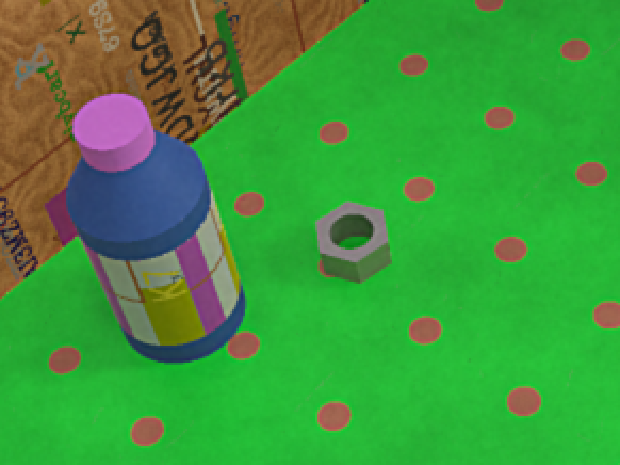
The distance from the camera to the bottle located at [152, 233] is 622 millimeters.
Relative to the camera, the nut located at [348, 227] sits at a depth of 717 millimeters.
In camera coordinates, the spot at pixel [604, 421] has a depth of 639 millimeters.
The camera sees the spot at pixel [618, 161] at a depth of 727 millimeters.
Looking through the camera, the spot at pixel [297, 284] is about 711 millimeters away.
The distance separating the nut located at [348, 227] and the bottle located at [152, 233] is roughly 126 millimeters.
Between the spot at pixel [448, 35] and the spot at pixel [182, 297], the object deeper in the scene is the spot at pixel [448, 35].
distance from the spot at pixel [297, 284] to the spot at pixel [448, 35] is roughly 174 millimeters
